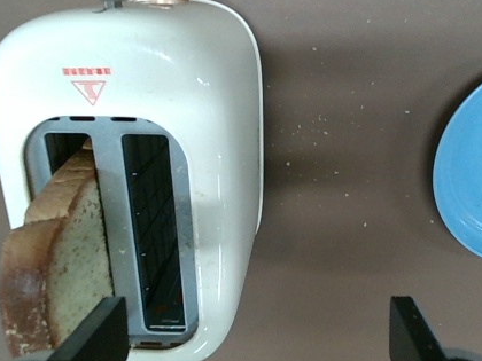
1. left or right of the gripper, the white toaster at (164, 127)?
Confirmed: left.
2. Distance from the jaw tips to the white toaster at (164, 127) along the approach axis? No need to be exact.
3in.
